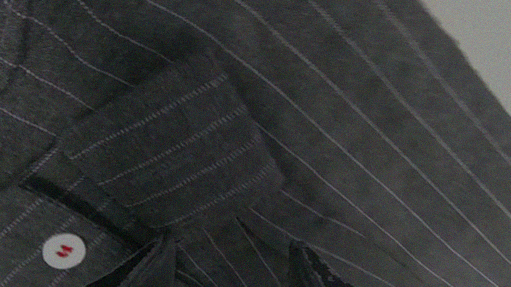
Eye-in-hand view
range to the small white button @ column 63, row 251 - 5.3 inches
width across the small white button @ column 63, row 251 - 0.5 inches
